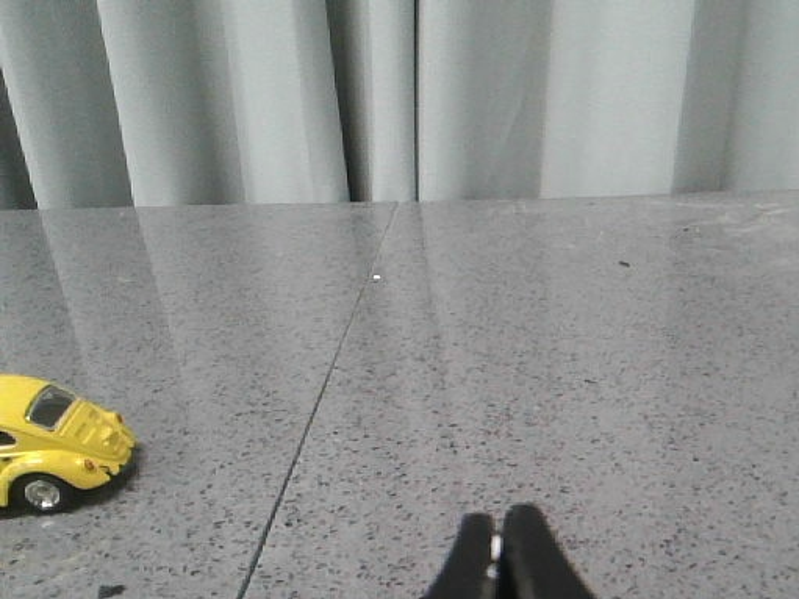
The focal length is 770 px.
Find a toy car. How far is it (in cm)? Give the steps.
Position in the image: (64, 446)
Edge pixels: (68, 391), (68, 504)
Size in pixels = 504 - 391 = 113 px
True size ~ 4.1 cm
Depth = focal length * true size / size in pixels = 770 * 4.1 / 113 = 27.9 cm
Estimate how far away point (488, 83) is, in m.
0.659
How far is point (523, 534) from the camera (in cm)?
10.3
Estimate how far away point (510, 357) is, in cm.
38.3
